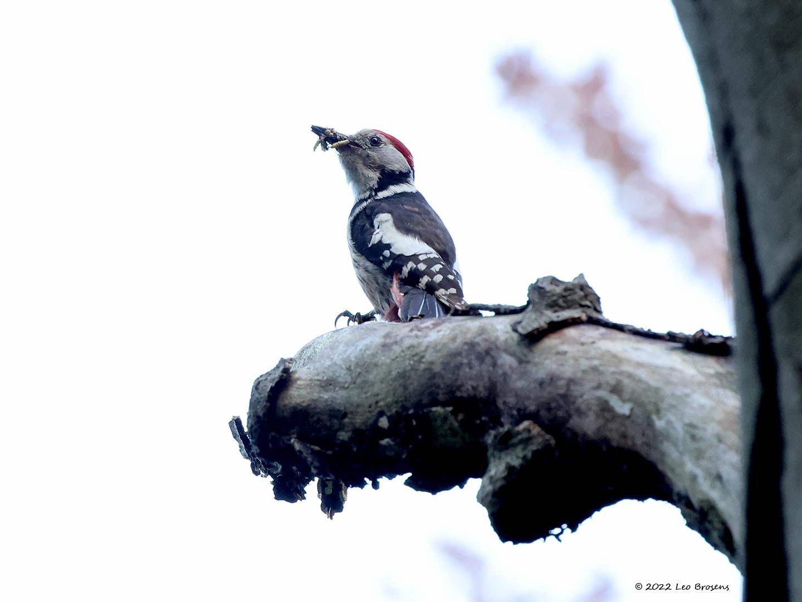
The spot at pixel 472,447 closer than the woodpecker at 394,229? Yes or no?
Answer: yes
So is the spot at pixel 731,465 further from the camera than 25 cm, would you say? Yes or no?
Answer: yes
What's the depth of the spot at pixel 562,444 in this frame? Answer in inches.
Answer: approximately 15.7 in
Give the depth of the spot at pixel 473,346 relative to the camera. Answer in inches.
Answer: approximately 16.5 in
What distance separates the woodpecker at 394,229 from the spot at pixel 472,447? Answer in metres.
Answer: approximately 0.333 m
